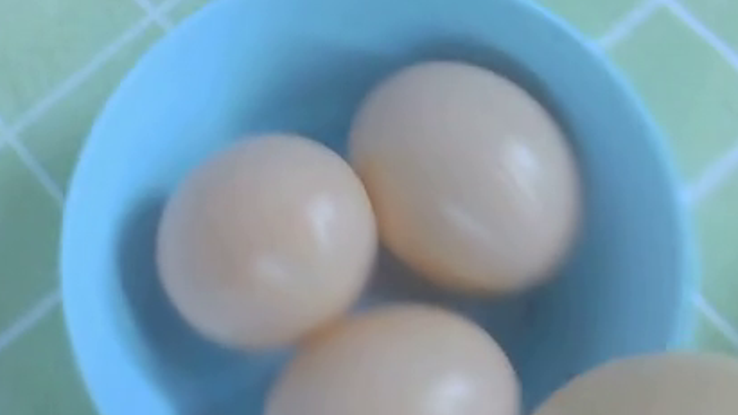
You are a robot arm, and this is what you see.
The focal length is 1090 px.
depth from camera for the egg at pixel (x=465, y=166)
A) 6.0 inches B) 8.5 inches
B
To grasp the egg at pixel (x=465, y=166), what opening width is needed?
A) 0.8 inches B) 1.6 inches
B
